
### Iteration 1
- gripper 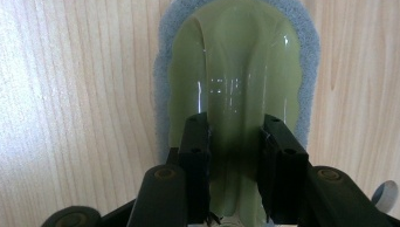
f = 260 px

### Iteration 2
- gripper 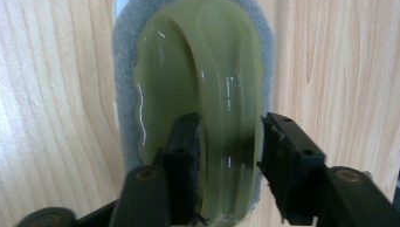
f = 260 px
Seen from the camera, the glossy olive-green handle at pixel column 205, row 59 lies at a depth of 9.1 cm.
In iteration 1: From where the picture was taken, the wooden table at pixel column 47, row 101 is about 15.4 cm away.
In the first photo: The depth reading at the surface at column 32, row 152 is 15.6 cm.
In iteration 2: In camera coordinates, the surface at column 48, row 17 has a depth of 12.6 cm.
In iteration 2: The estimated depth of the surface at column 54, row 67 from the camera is 13.1 cm.
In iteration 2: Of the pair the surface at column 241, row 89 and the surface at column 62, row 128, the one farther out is the surface at column 62, row 128.
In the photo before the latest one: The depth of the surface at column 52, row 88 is 15.3 cm.
